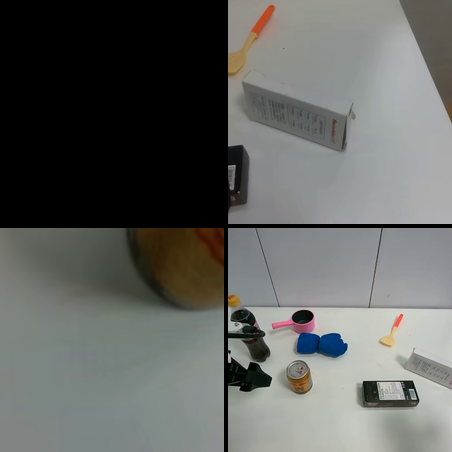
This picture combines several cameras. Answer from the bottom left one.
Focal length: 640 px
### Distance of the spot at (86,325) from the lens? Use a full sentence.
As far as I can tell, the spot at (86,325) is 24.3cm from the camera.

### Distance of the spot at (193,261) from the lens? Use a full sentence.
As far as I can tell, the spot at (193,261) is 19.5cm from the camera.

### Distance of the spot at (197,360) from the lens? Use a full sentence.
As far as I can tell, the spot at (197,360) is 25.3cm from the camera.

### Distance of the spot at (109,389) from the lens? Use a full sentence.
As far as I can tell, the spot at (109,389) is 24.3cm from the camera.

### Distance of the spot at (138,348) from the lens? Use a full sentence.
As far as I can tell, the spot at (138,348) is 24.7cm from the camera.

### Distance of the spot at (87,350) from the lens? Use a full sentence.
As far as I can tell, the spot at (87,350) is 24.2cm from the camera.

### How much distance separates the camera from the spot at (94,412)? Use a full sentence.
The distance from the camera to the spot at (94,412) is 24.1cm.

